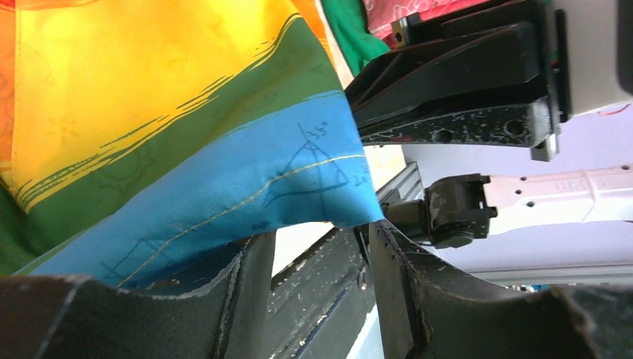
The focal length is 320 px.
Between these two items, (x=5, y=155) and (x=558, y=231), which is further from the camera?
(x=558, y=231)

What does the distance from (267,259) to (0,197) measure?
0.094m

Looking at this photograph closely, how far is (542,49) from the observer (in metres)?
0.129

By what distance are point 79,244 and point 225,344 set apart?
58mm

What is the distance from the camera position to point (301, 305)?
0.951ft

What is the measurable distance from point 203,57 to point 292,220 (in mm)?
95

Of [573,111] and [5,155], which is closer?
[5,155]

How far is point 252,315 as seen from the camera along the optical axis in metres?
0.096

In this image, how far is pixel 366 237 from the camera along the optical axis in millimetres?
431

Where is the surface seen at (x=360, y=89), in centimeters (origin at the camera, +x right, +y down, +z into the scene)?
(2.3, -5.5, 19.7)

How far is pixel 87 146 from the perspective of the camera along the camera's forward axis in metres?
0.124

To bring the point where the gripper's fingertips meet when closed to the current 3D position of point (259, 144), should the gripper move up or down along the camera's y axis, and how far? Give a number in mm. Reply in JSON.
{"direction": "up", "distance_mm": 30}

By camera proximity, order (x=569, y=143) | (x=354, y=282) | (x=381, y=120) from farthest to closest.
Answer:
1. (x=569, y=143)
2. (x=354, y=282)
3. (x=381, y=120)

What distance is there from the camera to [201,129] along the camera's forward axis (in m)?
0.138

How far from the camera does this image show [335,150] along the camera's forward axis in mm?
101

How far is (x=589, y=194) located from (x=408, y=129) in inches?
12.70

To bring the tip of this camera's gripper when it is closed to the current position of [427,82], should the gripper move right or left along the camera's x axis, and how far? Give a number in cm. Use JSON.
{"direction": "right", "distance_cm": 5.1}

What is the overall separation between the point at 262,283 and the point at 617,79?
16.0cm

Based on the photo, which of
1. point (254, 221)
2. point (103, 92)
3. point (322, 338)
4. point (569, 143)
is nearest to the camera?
point (254, 221)

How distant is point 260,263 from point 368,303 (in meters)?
0.325

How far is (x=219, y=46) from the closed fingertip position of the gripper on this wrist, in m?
0.095

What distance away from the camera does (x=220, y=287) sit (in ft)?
0.227

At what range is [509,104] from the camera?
14.1 cm

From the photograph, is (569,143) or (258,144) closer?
(258,144)

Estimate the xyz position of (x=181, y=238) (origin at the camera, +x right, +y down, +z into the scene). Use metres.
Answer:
(-0.042, 0.018, 0.096)

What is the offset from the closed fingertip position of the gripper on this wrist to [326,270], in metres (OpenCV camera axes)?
(0.005, 0.075, 0.188)

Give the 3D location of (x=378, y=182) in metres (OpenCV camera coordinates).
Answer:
(0.093, 0.005, 0.529)
